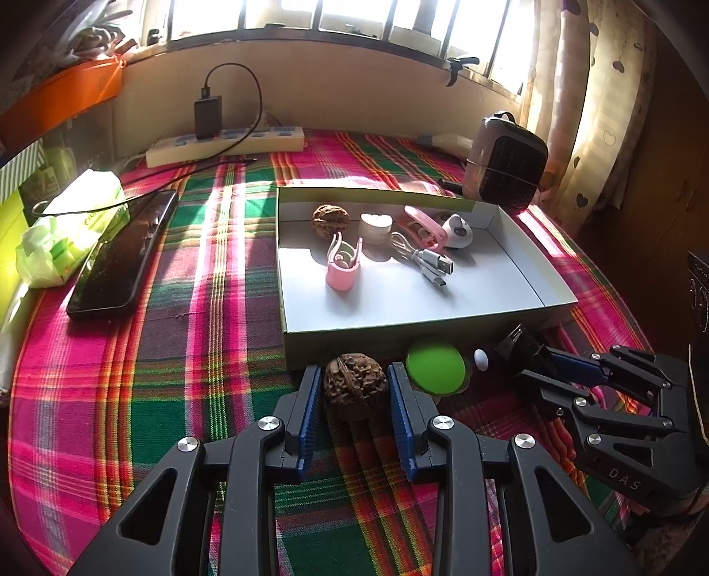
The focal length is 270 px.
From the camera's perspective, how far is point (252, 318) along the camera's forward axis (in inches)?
6.41

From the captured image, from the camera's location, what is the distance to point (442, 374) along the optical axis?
0.411ft

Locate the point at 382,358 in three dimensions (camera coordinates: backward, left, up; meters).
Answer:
(-0.153, -0.016, -0.032)

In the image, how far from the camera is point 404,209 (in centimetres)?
23.1

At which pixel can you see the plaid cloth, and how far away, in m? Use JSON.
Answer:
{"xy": [177, 355], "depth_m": 0.136}

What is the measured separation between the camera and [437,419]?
7.8 centimetres

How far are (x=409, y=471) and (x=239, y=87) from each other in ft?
1.856

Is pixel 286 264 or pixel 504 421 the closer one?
pixel 504 421

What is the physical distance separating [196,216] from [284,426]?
22.7 cm

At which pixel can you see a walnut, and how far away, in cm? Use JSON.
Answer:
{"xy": [355, 384], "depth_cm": 10.6}

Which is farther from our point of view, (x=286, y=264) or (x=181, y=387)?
(x=286, y=264)

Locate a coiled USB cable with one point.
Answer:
[426, 257]

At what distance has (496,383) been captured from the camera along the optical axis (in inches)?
6.33

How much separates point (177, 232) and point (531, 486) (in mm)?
279

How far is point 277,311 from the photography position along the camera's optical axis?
169mm

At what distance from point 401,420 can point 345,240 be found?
0.171m

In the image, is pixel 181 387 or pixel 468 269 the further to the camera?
pixel 468 269

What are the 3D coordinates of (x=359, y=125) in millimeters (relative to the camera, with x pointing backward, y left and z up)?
(-483, -11, 365)

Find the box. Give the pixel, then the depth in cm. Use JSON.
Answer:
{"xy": [536, 284], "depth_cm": 22.9}

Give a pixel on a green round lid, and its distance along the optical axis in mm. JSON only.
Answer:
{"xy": [435, 366], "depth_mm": 128}

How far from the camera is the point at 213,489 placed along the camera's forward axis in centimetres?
6.1

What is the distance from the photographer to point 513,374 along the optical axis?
0.497 ft
